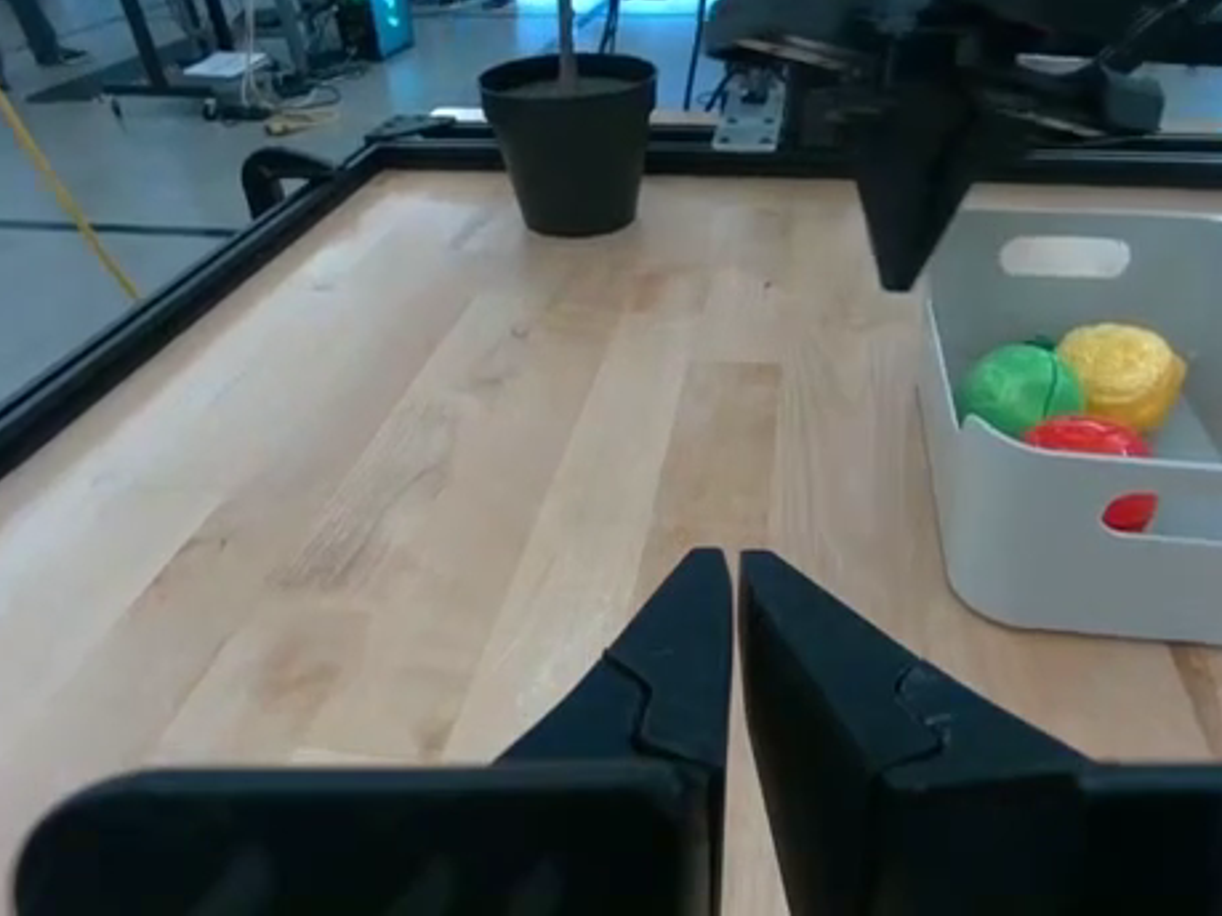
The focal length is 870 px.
[INFO] object width the pot near (568,139): 10.0 cm
[INFO] nearest to cam (the pot near (568,139)|the tupperware near (1013,533)): The tupperware
